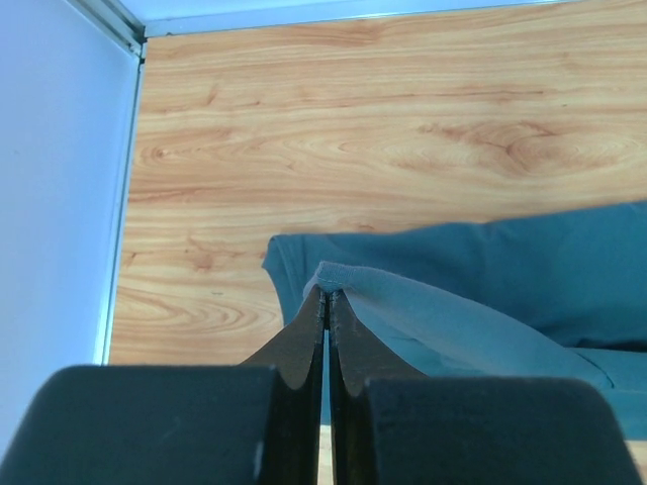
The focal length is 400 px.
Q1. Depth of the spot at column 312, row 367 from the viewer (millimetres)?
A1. about 78 mm

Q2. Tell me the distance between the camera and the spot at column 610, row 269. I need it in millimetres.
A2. about 344 mm

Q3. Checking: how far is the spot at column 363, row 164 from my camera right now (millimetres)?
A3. about 411 mm

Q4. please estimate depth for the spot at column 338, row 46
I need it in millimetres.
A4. about 435 mm

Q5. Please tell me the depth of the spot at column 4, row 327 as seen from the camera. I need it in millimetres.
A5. about 381 mm

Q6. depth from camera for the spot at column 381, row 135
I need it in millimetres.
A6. about 411 mm

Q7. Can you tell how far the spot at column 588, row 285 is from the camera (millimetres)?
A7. about 346 mm

